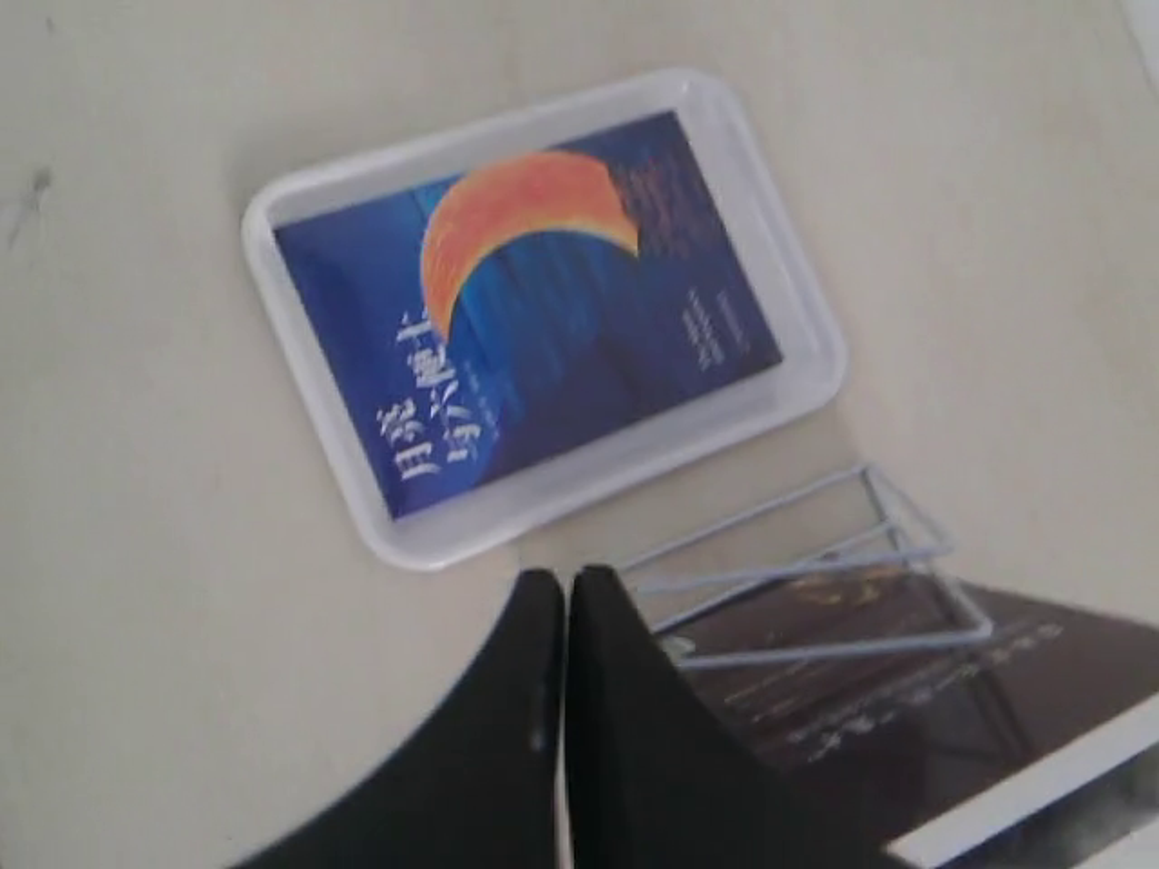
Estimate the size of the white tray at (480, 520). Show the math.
Real size ≈ 26.2 cm
Edge pixels: (304, 398), (778, 197)
Size in the image = √((778 - 304)² + (398 - 197)²) = 515 px
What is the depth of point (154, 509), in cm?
38.4
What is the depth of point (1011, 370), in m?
0.496
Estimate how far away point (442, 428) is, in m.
0.408
